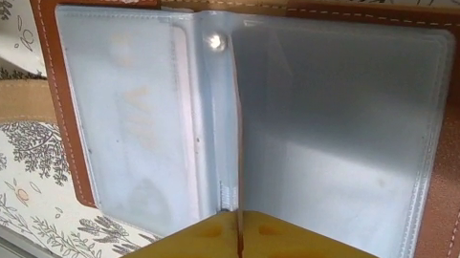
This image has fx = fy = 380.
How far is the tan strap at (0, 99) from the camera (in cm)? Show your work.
True size ≈ 1.9 cm
Opposite edges: (0, 80), (2, 123)
Apparent size = √((2 − 0)² + (123 − 80)²) = 43 px
Depth = focal length × true size ÷ apparent size = 380 × 1.9 ÷ 43 = 16.8 cm
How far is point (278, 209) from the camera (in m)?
0.133
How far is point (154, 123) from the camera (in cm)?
13.8
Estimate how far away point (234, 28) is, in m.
0.118
